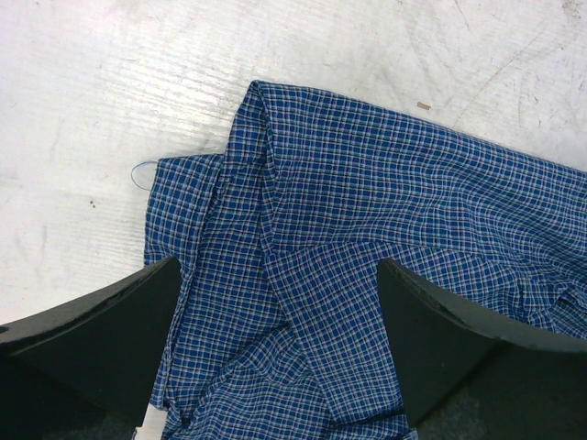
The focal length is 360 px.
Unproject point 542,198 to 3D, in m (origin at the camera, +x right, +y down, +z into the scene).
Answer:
(0.184, -0.019, 0.262)

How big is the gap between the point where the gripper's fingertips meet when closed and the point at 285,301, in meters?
0.104

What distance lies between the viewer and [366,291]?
0.259 metres

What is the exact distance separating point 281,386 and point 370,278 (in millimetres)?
106

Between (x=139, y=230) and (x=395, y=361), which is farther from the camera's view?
(x=139, y=230)

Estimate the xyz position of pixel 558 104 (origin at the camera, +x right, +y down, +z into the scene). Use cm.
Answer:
(20.2, -9.1, 27.0)

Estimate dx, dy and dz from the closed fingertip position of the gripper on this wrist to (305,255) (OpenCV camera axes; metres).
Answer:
(0.015, 0.004, 0.102)

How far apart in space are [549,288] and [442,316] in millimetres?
264

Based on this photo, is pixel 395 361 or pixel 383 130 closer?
pixel 395 361

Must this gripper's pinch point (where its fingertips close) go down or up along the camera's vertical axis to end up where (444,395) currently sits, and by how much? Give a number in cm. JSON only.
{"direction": "down", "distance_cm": 2.4}

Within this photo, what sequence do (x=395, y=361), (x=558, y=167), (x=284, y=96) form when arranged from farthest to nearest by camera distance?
(x=558, y=167)
(x=284, y=96)
(x=395, y=361)

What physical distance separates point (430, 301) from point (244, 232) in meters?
0.162

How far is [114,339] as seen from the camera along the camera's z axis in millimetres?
94

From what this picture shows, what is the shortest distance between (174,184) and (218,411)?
16.5 cm

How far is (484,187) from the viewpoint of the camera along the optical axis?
0.257 metres

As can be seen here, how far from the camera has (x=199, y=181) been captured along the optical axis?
21.5cm

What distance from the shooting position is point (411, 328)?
109 millimetres

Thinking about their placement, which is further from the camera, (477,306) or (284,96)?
(284,96)

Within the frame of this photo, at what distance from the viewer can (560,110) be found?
272 mm

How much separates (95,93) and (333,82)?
0.150 meters

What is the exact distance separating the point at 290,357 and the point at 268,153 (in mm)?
144

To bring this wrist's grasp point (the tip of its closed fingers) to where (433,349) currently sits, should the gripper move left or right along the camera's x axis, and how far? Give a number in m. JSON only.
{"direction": "right", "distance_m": 0.041}

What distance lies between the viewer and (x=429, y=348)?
94mm

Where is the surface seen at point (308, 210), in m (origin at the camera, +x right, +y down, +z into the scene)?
(0.011, -0.009, 0.244)

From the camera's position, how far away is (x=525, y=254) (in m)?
0.282

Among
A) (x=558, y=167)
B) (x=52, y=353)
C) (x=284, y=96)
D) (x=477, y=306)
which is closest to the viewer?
(x=52, y=353)

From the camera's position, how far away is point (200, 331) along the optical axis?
251mm
